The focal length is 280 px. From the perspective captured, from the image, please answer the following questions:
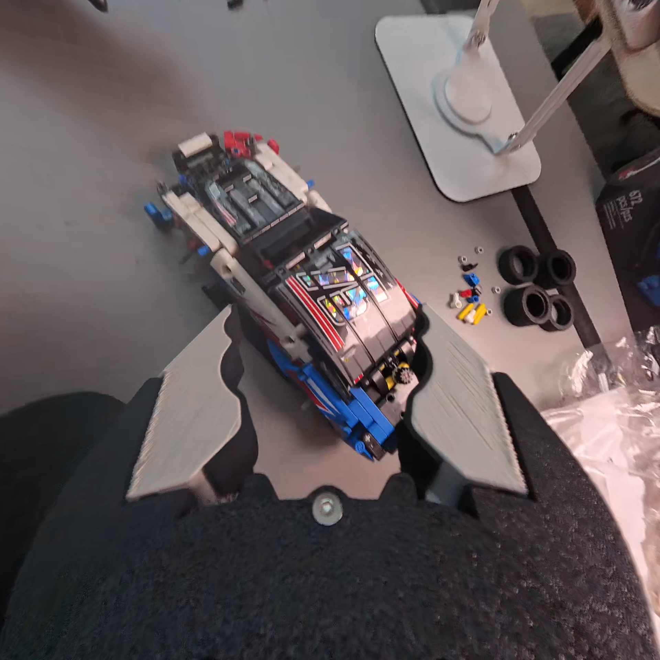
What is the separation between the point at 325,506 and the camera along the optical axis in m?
0.053

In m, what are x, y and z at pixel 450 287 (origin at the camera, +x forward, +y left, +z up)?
(0.291, -0.127, 0.045)

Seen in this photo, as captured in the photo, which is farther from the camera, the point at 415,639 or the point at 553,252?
the point at 553,252

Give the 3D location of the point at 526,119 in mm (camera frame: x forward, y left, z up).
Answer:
(358, -255, 273)

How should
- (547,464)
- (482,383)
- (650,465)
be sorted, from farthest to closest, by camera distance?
(650,465) > (482,383) > (547,464)

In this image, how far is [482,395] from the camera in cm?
8.1

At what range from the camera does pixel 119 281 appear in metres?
0.207

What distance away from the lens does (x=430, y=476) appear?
0.068 m

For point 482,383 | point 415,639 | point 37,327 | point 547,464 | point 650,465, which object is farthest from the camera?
point 650,465

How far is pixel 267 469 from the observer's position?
0.718ft

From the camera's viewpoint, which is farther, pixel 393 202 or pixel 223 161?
pixel 393 202

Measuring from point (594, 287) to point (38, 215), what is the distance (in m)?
0.569

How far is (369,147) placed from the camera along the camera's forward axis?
286 millimetres

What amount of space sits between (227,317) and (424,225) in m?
0.249

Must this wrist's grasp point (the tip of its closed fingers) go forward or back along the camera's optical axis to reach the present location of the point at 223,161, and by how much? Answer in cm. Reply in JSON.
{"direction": "forward", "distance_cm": 5.9}

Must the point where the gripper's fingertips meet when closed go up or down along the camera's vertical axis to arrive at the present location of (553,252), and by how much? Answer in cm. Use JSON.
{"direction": "up", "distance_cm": 7.2}

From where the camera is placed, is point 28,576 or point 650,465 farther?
point 650,465

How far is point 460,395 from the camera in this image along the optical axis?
0.265ft

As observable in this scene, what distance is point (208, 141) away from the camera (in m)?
0.211

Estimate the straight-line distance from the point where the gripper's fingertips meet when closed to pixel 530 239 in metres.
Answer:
0.315

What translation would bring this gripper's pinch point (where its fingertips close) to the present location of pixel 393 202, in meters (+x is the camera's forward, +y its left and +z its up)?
(0.132, -0.065, 0.117)

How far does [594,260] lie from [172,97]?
506 millimetres

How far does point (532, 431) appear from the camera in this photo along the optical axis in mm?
71

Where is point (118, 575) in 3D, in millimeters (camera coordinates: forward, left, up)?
(44, 33, -39)

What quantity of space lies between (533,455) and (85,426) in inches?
9.17

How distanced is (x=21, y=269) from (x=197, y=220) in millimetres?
126

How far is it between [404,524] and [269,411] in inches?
7.42
